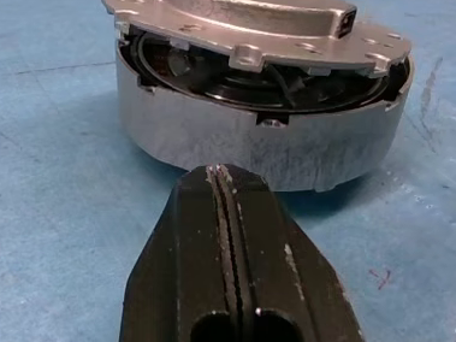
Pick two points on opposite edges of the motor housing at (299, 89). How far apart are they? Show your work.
True size ≈ 8.0 cm
Endpoints: (115, 46), (401, 114)
Apparent size = √((401 − 115)² + (114 − 46)²) = 294 px
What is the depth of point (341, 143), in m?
0.119
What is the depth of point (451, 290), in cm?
11.6
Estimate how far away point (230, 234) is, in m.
0.072
